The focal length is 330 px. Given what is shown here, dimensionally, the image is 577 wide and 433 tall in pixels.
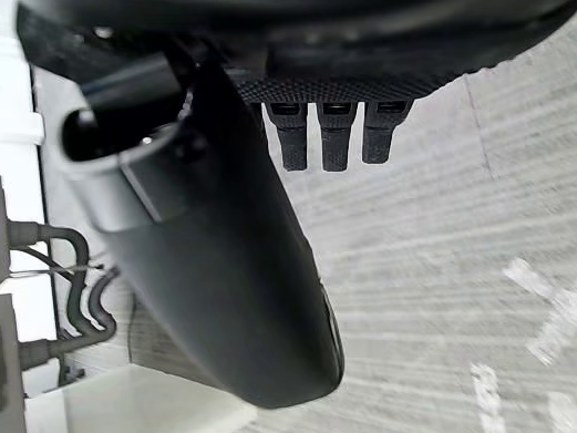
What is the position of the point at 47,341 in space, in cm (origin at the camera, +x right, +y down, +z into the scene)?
(-67.4, 35.0, 100.8)

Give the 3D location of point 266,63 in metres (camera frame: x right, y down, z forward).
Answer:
(-0.004, -0.028, 0.060)

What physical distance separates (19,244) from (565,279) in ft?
4.08

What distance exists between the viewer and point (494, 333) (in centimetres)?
56.7

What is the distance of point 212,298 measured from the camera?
0.187 ft

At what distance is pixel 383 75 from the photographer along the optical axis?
0.07 meters

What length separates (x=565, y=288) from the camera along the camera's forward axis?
1.595 feet

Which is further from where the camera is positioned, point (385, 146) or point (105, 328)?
point (105, 328)

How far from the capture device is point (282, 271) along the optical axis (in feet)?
0.20

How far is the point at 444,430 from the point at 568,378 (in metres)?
0.26

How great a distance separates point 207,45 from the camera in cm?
5.4

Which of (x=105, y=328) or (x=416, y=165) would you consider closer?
(x=416, y=165)

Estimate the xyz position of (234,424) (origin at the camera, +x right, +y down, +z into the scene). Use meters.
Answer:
(-0.160, 0.621, 1.040)

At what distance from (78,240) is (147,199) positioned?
122.4 centimetres

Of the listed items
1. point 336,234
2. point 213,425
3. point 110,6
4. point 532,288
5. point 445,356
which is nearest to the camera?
point 110,6

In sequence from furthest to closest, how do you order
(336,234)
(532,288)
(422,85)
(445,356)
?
(336,234), (445,356), (532,288), (422,85)

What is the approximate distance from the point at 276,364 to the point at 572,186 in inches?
23.15

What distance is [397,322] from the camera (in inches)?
27.77

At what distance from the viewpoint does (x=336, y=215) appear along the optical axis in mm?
800

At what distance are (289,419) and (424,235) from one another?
0.70 m

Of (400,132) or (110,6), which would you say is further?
(400,132)

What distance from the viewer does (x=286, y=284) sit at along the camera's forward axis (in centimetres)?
6.3

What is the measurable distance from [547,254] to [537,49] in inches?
12.66
